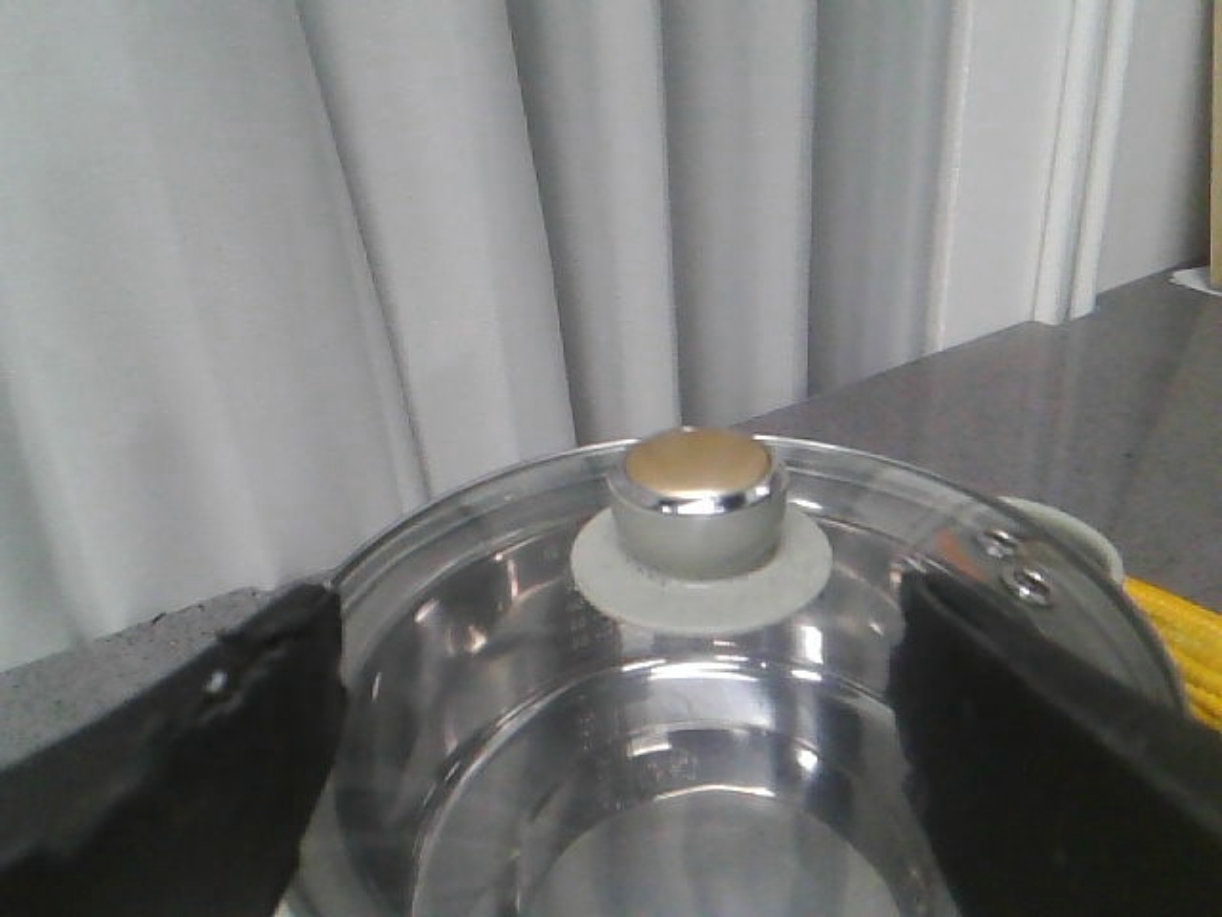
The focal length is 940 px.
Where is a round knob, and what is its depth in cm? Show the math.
Position in the image: (697, 495)
Opposite edges: (611, 504), (783, 504)
Span in pixels = 783 - 611 = 172 px
Real span ≈ 4.2 cm
Distance from the camera = focal length × real span / span in pixels = 940 × 4.2 / 172 = 23.0 cm
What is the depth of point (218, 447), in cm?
53.7
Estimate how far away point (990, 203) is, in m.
0.75
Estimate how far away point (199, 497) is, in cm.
54.5
